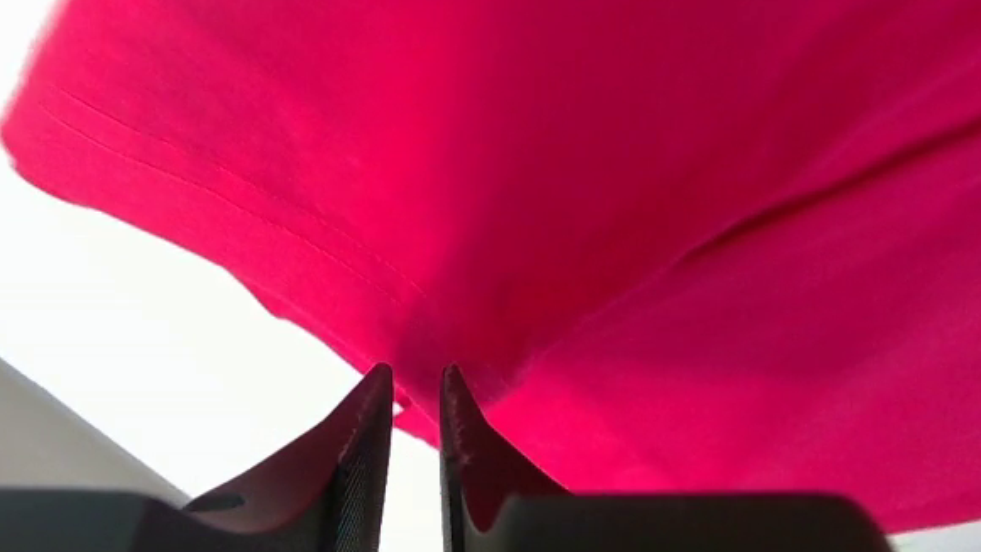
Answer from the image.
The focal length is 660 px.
**Current distance from fingertips to the crimson cloth at x=577, y=141? Tell me briefly.**
Roughly 2.4 inches.

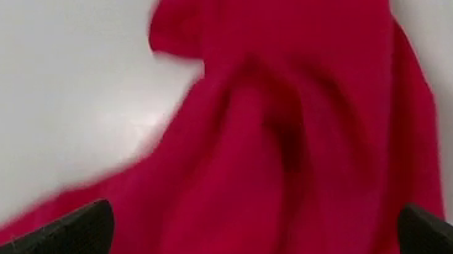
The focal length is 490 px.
**Current distance from fingertips to the shirt at x=286, y=104? Tell me briefly.**
Roughly 5.4 inches.

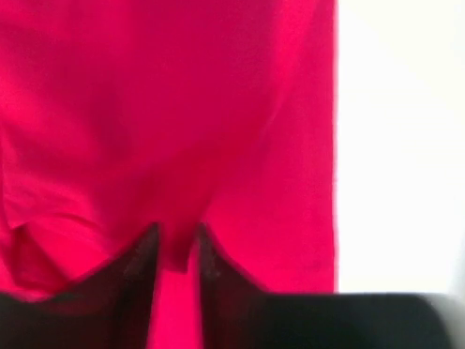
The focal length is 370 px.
**Current distance from fingertips to the crimson t-shirt at x=126, y=100? Tell me briefly.**
Roughly 2.5 inches.

